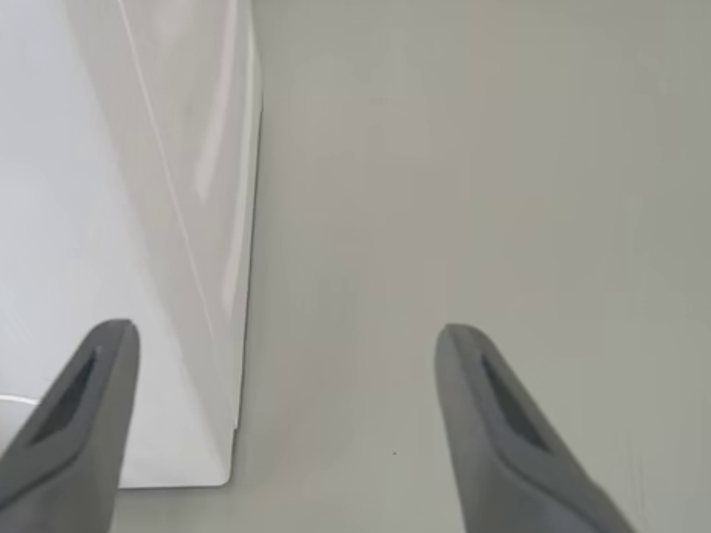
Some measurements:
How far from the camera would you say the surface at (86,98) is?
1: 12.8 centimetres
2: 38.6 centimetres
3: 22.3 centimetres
3: 22.3 centimetres
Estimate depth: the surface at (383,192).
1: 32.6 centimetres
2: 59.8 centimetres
2: 59.8 centimetres
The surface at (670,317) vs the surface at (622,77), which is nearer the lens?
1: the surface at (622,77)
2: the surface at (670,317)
2: the surface at (670,317)
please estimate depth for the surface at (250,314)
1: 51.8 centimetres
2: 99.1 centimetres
1: 51.8 centimetres
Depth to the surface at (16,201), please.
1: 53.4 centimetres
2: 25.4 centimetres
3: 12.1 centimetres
2: 25.4 centimetres
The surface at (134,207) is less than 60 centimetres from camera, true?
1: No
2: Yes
2: Yes
